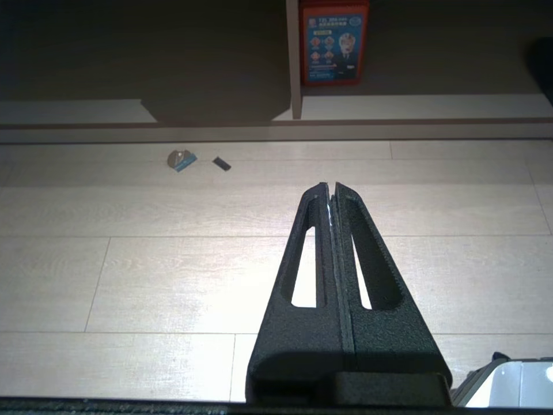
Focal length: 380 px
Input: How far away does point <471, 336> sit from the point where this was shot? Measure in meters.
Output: Close to 0.655 meters.
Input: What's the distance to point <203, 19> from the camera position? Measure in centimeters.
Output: About 101.8 centimeters from the camera.
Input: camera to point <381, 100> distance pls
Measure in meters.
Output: I'd estimate 0.846 meters.
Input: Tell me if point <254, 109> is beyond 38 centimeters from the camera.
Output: Yes.
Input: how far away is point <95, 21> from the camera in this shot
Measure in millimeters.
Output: 1049 millimeters or so.
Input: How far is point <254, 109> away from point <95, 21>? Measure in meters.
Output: 0.559 meters
